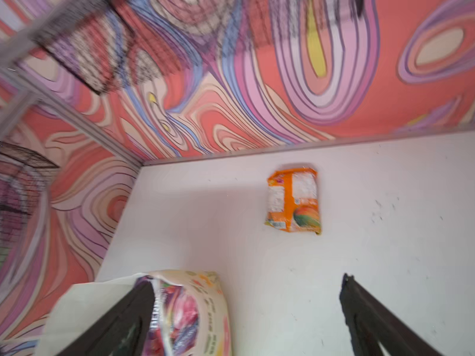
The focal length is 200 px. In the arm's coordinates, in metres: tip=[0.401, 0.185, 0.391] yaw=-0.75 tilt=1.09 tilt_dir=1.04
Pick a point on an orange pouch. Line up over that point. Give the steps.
Orange pouch: pixel (294, 215)
Going straight down, the gripper lands at: (315, 308)
Error right in the image ≈ -0.012 m
Error up in the image ≈ 0.167 m
Image right, in the arm's axes = (cos(yaw), sin(yaw)) = (cos(-0.75), sin(-0.75)) = (0.732, -0.682)
Image up, in the arm's axes = (-sin(yaw), cos(yaw)) = (0.682, 0.732)
Move = error right × image right + error up × image up = -0.012 × (0.732, -0.682) + 0.167 × (0.682, 0.732) = (0.105, 0.130) m
Target = tip + move = (0.401, 0.185) + (0.105, 0.130) = (0.506, 0.315) m
Distance to move = √(0.105² + 0.130²) = 0.167 m
Lined up before moving (within 0.02 m)? 0.167 ≥ 0.02, so no
